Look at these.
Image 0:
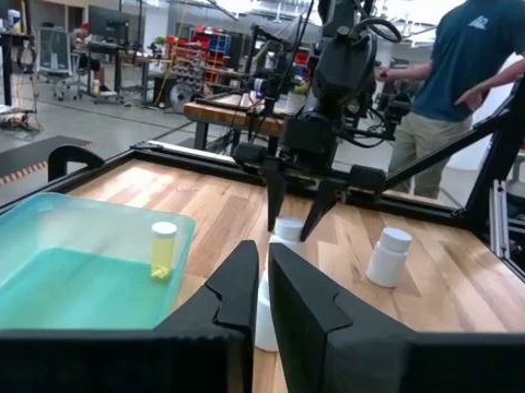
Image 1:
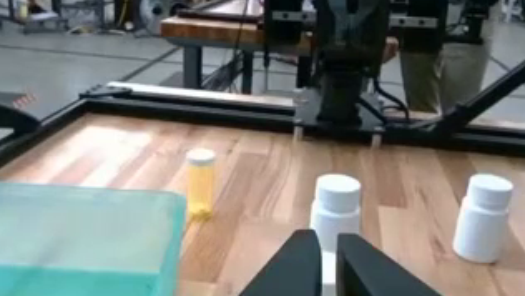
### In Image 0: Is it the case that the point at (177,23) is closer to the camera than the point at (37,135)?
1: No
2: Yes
1: No

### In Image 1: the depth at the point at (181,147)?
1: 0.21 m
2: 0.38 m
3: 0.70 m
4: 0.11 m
3: 0.70 m

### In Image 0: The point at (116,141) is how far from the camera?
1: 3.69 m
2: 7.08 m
1: 3.69 m

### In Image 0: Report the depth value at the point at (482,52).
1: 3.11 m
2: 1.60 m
2: 1.60 m

